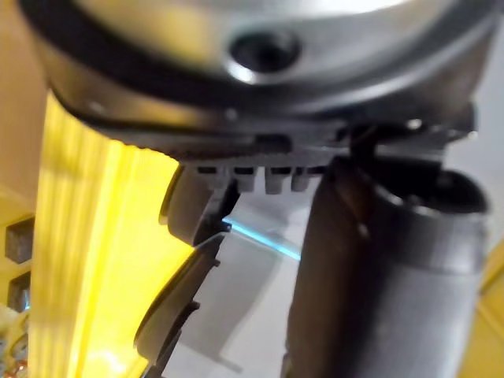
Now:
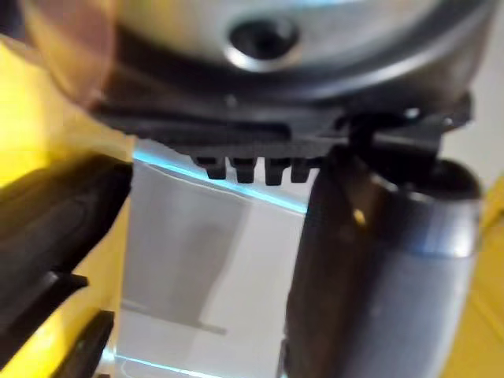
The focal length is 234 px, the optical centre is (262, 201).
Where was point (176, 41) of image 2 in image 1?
moved
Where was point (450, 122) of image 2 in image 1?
on the gripper
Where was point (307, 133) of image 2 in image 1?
on the gripper
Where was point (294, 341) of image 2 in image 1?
on the gripper
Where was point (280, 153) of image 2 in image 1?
on the gripper
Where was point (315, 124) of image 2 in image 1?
on the gripper
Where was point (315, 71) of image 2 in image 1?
moved
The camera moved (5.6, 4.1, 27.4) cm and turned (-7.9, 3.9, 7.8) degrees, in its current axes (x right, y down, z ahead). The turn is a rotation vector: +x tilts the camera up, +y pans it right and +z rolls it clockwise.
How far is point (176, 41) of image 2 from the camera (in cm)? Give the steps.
Same point in image 1: it moved, so can't triangulate
Estimated depth: about 4.0 cm
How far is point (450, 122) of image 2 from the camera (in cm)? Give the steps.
Same point in image 1: it moves with the camera, so can't triangulate
Estimated depth: about 4.8 cm
